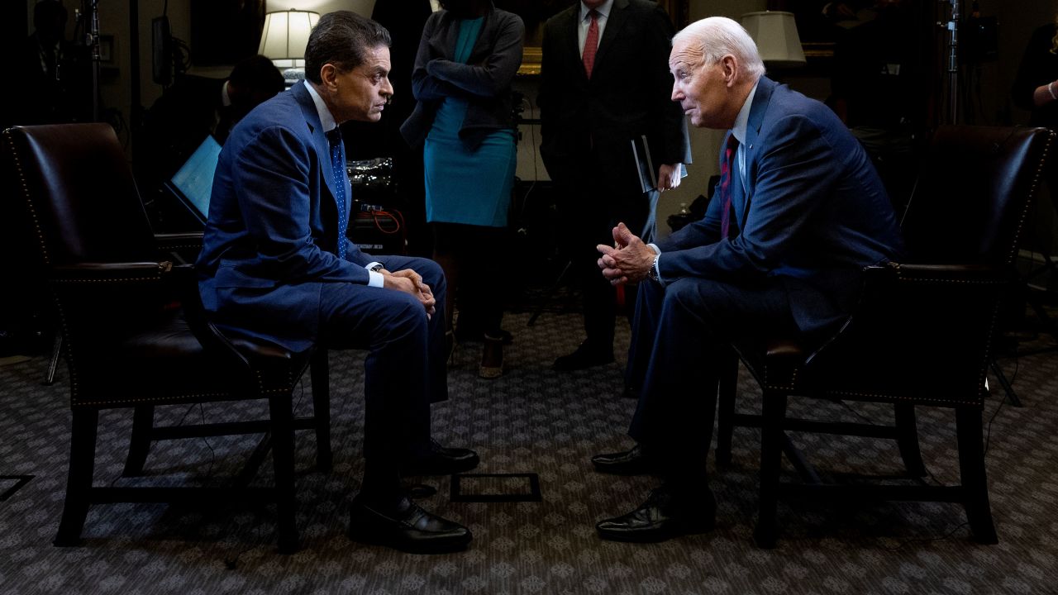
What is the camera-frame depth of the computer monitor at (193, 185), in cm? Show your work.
Opposite edges: (220, 144), (175, 196)
Real span parallel to the image plane ≈ 23.0 cm
Span in pixels = √((220 - 175)² + (196 - 144)²) = 69 px
Focal length ≈ 900 px
Depth = focal length · real span / span in pixels = 900 · 23.0 / 69 = 300.0 cm
